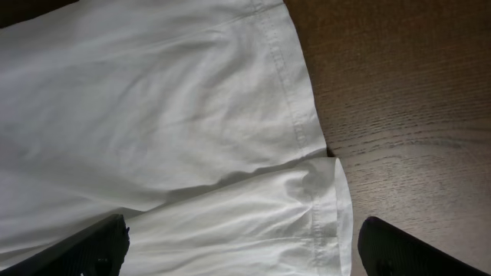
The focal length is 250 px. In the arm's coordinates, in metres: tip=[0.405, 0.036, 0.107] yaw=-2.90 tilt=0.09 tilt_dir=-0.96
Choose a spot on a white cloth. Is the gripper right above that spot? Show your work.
White cloth: pixel (157, 110)
Where the gripper would land: (248, 132)
Gap right in the image: about -0.074 m
Gap up in the image: about 0.018 m
Image right, in the arm's axes = (cos(yaw), sin(yaw)) = (cos(-2.90), sin(-2.90)) = (-0.971, -0.239)
Image up, in the arm's axes = (-sin(yaw), cos(yaw)) = (0.239, -0.971)
Move = gap right * image right + gap up * image up = -0.074 * (-0.971, -0.239) + 0.018 * (0.239, -0.971) = (0.076, 0.000) m
Goal = tip + move = (0.405, 0.036) + (0.076, 0.000) = (0.481, 0.036) m
Distance to move = sqrt(0.076^2 + 0.000^2) = 0.076 m
Lined up (within 0.02 m)? 0.076 >= 0.02, so no
